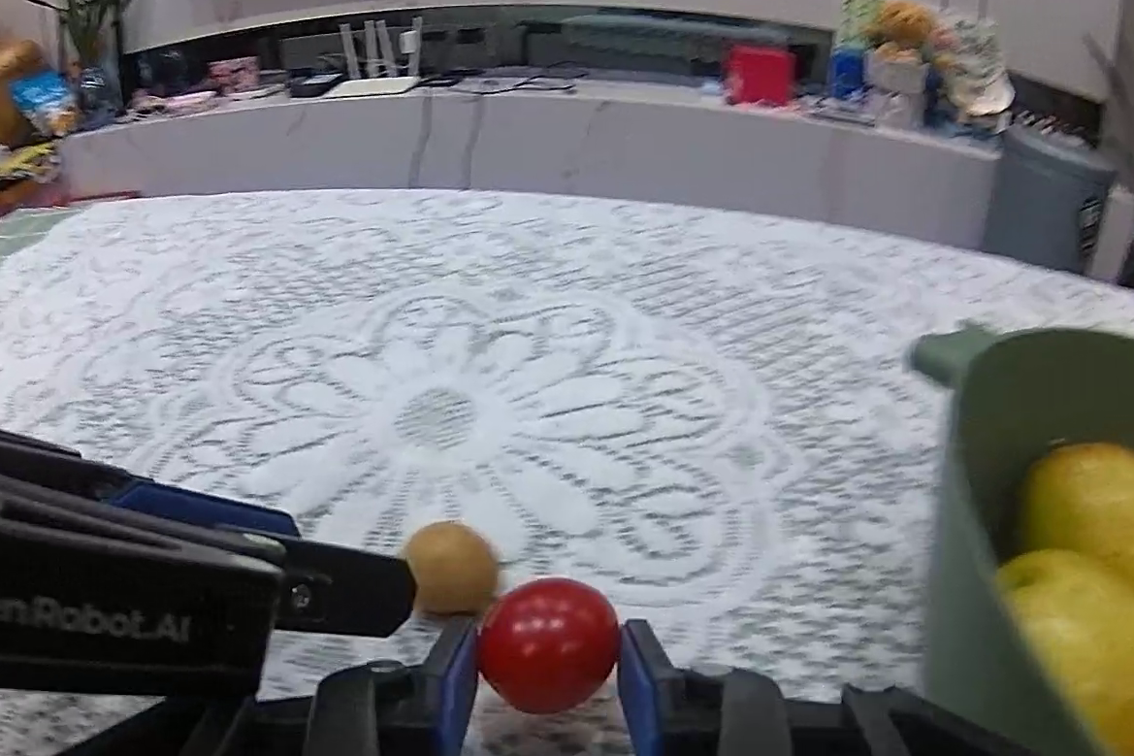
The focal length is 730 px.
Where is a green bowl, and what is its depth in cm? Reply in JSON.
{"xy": [1091, 378], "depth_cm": 17.4}
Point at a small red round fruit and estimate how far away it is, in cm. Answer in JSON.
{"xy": [552, 636], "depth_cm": 13.8}
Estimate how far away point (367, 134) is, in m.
1.485
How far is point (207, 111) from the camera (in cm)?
153.7
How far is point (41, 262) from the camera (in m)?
0.453
